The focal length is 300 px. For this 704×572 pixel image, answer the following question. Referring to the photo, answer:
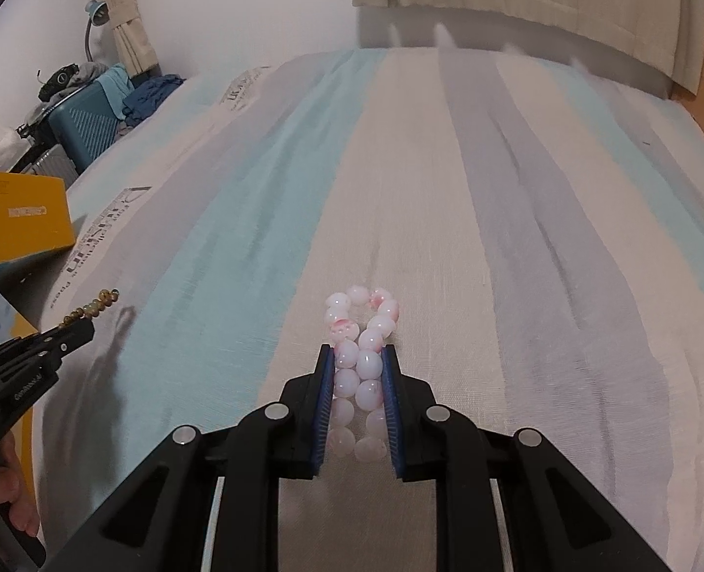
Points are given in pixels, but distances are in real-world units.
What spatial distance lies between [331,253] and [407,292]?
0.073 metres

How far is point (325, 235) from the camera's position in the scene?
0.262 metres

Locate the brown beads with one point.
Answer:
(90,307)

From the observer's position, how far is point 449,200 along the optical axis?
0.277 meters

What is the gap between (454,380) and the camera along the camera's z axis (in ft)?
0.543

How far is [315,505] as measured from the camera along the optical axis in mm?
128

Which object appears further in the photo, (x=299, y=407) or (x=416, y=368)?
(x=416, y=368)

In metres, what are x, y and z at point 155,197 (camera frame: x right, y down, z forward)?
(-0.293, -0.130, 0.366)

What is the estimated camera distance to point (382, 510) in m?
0.124

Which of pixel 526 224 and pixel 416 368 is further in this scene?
pixel 526 224

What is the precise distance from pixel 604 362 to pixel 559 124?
1.508ft

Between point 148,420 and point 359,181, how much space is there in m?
0.298

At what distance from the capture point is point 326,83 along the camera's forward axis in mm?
572

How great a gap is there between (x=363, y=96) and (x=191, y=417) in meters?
0.567

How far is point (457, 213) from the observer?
0.867 feet

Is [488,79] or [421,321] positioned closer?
[421,321]

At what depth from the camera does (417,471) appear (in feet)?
0.205

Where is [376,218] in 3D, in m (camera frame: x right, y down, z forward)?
(0.022, -0.062, 0.270)
